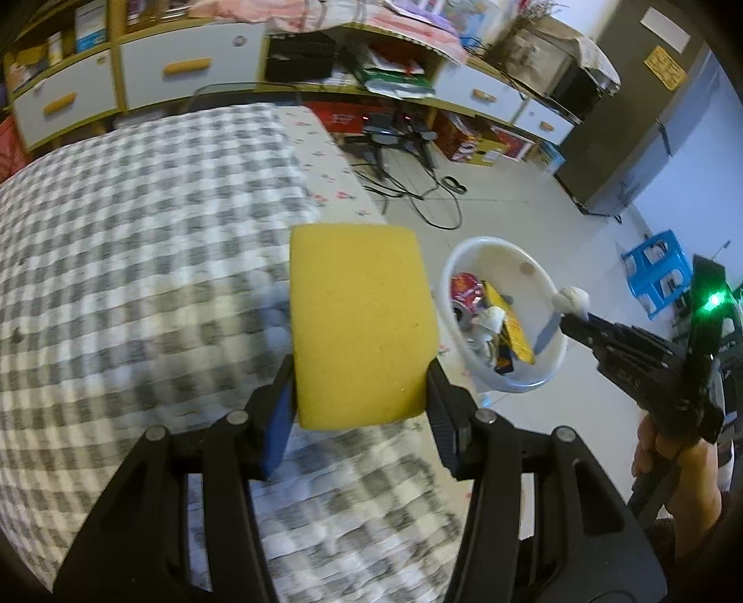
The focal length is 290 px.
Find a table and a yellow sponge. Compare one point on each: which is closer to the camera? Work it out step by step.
Table: pixel (116, 241), depth ≈ 17.9 cm
Yellow sponge: pixel (360, 325), depth ≈ 10.7 cm
Compare the depths: 10.7 < 17.9
Answer: yellow sponge
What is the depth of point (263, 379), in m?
0.170
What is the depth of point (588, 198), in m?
1.181
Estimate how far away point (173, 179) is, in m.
0.224
